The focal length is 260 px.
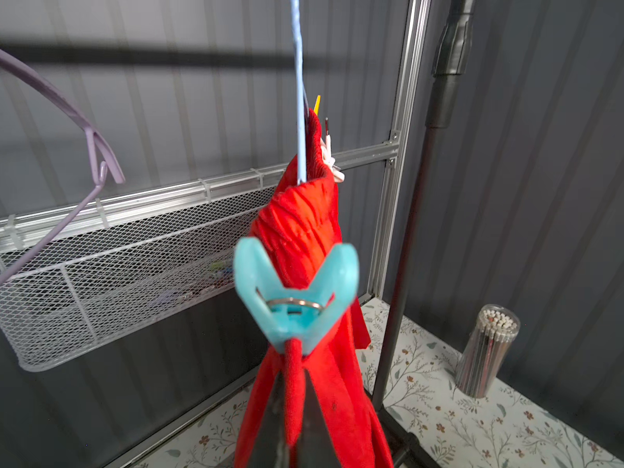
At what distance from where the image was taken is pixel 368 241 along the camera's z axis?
0.829 meters

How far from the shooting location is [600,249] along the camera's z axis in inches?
19.85

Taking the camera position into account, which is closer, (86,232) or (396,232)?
(86,232)

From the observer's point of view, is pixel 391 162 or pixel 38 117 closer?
pixel 38 117

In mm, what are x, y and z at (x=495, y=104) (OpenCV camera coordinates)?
(362, -242, 554)

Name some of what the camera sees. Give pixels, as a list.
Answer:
- blue clothespin (295, 299)

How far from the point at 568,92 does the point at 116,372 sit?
89.4 cm

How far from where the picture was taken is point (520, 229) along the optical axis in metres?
0.581

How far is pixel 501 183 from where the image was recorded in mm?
584

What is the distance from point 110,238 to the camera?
0.335m

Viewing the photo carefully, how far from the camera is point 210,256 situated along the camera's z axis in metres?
0.404

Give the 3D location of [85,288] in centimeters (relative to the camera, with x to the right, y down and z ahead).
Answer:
(-23.5, 5.2, 25.3)

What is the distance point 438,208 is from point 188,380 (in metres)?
0.703

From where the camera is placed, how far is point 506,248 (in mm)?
612

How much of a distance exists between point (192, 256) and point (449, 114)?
377mm

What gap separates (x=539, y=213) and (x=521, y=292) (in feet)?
0.555

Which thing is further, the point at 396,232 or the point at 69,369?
the point at 396,232

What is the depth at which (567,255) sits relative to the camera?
1.769 ft
